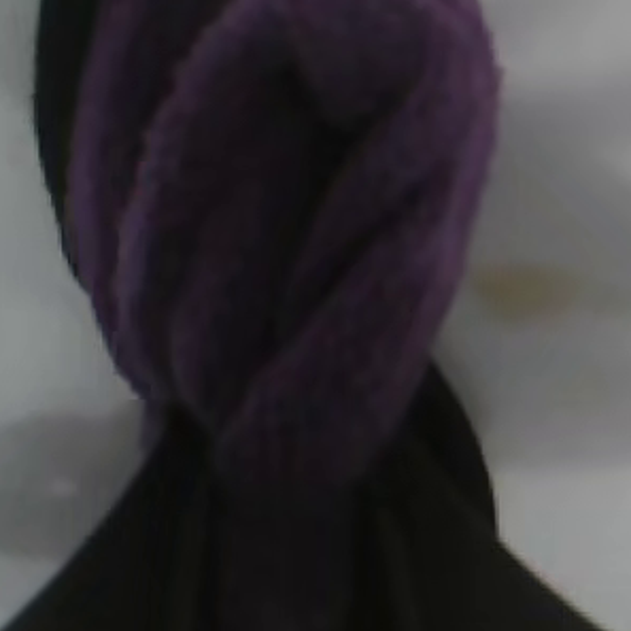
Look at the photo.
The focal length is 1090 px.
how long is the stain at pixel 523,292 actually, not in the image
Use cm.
1.2 cm

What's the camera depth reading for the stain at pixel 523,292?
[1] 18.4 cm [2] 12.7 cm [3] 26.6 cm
2

